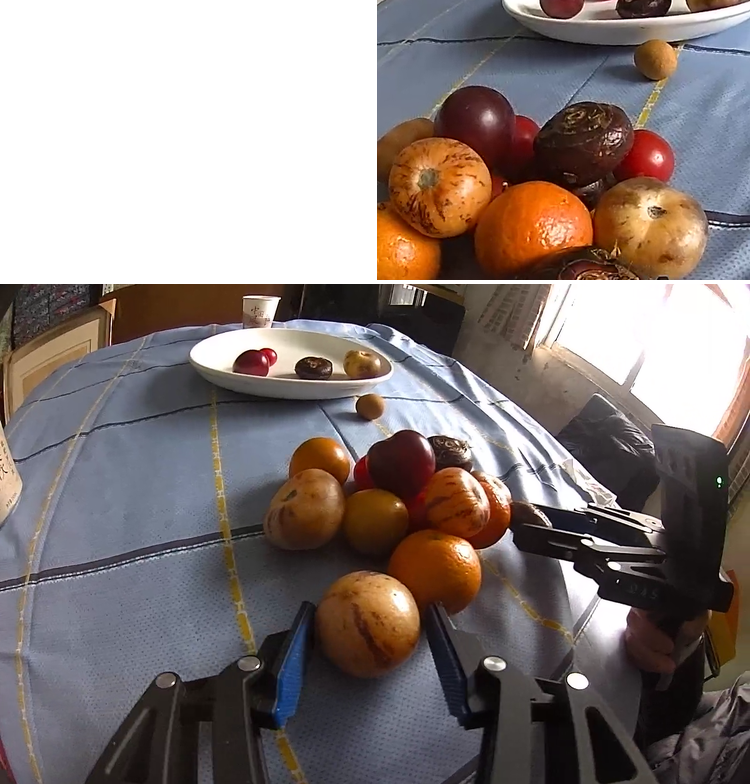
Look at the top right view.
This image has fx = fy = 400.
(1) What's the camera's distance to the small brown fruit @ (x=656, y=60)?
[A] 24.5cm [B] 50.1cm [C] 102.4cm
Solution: [A]
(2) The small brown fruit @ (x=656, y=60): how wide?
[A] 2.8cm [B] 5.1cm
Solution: [A]
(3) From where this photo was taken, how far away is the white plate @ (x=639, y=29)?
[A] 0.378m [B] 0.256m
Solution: [B]
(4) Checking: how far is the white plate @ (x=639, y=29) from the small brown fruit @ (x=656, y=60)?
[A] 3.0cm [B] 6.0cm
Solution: [A]
